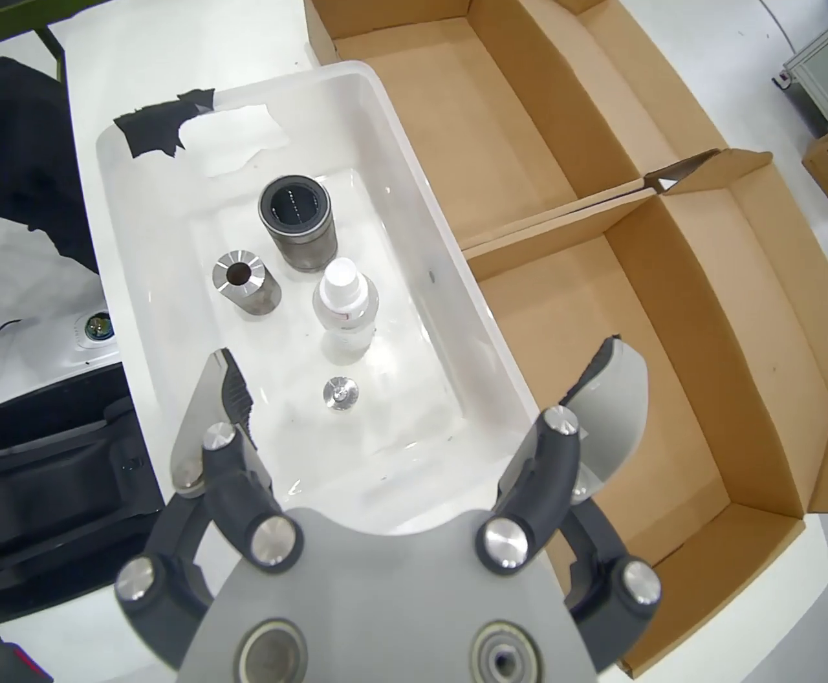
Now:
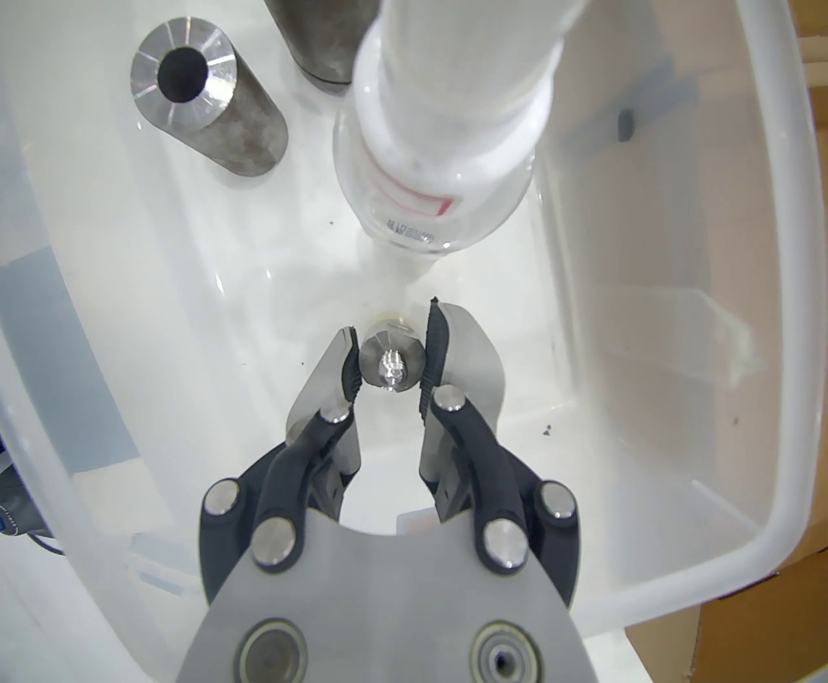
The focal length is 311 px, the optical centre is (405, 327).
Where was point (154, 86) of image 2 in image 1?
[224, 278]
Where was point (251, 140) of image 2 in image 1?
[266, 298]
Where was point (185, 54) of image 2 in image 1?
[240, 265]
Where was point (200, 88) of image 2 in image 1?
[247, 279]
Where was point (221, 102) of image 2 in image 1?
[257, 285]
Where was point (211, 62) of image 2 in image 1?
[252, 268]
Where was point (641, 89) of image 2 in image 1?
[431, 263]
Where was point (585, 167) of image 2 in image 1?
[428, 293]
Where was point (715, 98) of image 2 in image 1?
[446, 266]
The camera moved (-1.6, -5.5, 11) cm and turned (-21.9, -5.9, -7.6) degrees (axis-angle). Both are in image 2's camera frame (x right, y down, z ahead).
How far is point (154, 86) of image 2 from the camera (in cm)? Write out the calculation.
Match in image 1: (224, 278)
Lens distortion: too large to triangulate
Depth ≈ 9.5 cm
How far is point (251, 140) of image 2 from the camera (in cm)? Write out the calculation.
Match in image 1: (266, 298)
Lens distortion: small
Corrected for the turn = (266, 298) rotated by (21.9, 5.9, 7.6) degrees = (302, 153)
Shift in x = 302 - 251 = 51 px
Pixels from centre = 302 - 405 = -103 px
Depth = (focal length * move right - pixels from centre * move ahead) / shift = (311 * (-1.6) - (-103) * 11) / 51 = (-497.6 - (-1133)) / 51 = 635.4 / 51 = 12.5 cm
